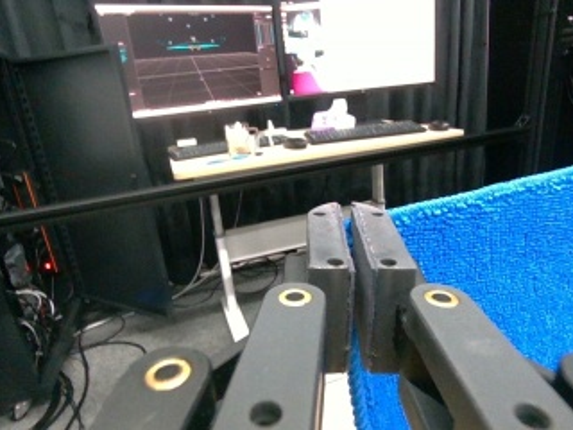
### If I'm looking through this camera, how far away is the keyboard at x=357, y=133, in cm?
roughly 135.7 cm

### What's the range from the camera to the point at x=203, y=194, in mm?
roughly 962 mm

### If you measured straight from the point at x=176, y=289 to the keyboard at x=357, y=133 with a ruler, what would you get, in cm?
roughly 117.9 cm

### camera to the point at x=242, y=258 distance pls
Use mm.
roughly 1661 mm

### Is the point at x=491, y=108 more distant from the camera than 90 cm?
yes

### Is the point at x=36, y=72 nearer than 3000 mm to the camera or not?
yes

